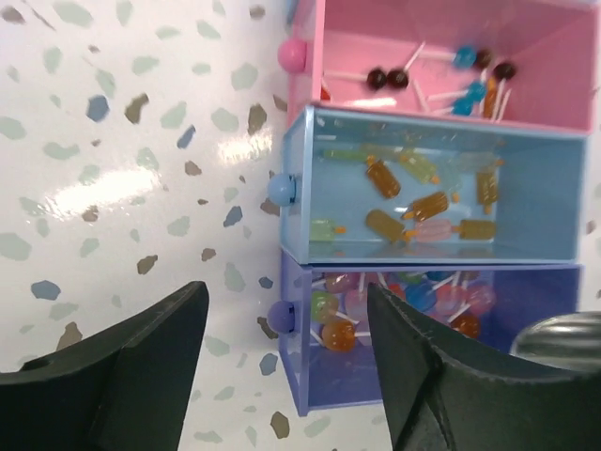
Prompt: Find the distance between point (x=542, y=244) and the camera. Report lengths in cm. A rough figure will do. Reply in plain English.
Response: Looks like 23 cm.

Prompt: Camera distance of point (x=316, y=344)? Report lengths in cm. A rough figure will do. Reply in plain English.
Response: It's about 25 cm away.

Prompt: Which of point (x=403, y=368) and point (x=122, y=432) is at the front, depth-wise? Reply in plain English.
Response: Point (x=122, y=432), by the look of it.

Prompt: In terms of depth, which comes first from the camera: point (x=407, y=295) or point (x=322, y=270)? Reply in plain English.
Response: That would be point (x=322, y=270).

